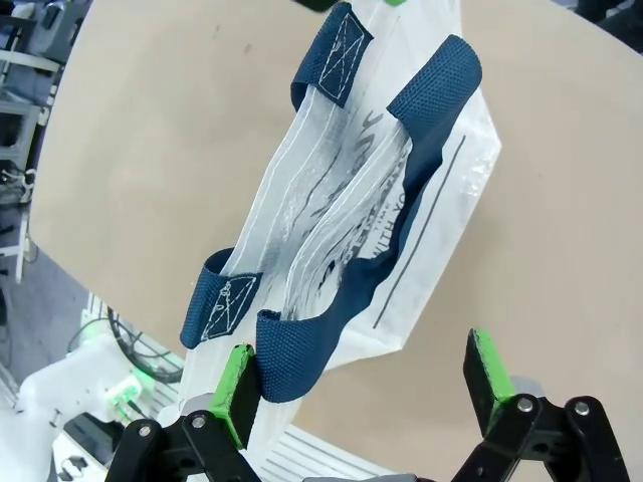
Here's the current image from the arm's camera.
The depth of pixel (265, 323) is 0.116m.
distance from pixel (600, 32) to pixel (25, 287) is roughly 2.671m
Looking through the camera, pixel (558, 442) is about 0.072m away.
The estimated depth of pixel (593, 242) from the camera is 0.322m.
